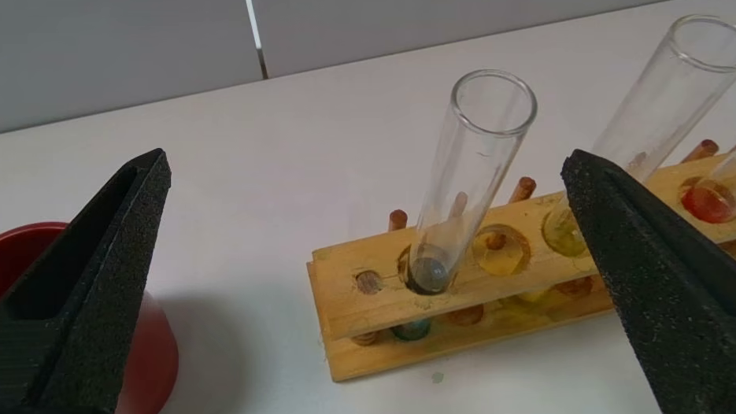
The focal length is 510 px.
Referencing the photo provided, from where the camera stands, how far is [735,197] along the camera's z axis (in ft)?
0.69

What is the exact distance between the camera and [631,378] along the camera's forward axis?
0.27 meters

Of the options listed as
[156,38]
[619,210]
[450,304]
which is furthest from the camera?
[156,38]

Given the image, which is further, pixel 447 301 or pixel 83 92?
pixel 83 92

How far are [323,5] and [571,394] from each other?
271mm

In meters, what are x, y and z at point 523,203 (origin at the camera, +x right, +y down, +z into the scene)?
(0.065, -0.002, 0.220)

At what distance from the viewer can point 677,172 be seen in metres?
0.23

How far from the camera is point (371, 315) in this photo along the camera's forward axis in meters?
0.19

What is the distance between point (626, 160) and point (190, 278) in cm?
23.5

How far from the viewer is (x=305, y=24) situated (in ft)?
1.12

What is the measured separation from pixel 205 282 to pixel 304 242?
0.06m

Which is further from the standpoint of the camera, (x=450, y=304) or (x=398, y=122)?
(x=398, y=122)

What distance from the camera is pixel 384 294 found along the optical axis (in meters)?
0.20

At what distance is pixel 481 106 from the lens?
125 mm

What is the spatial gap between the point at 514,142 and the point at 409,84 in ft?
0.88

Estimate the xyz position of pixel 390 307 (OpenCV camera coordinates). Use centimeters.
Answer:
(0.8, 3.8, 19.6)

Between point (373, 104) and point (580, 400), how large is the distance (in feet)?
0.72

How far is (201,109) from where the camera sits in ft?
1.19

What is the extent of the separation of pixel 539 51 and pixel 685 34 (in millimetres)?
283

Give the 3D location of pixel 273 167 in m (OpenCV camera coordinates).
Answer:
(-0.064, -0.027, 0.336)

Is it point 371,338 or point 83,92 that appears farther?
point 83,92

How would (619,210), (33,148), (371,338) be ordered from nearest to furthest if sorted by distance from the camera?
(619,210)
(371,338)
(33,148)

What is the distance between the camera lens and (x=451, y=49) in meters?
0.39
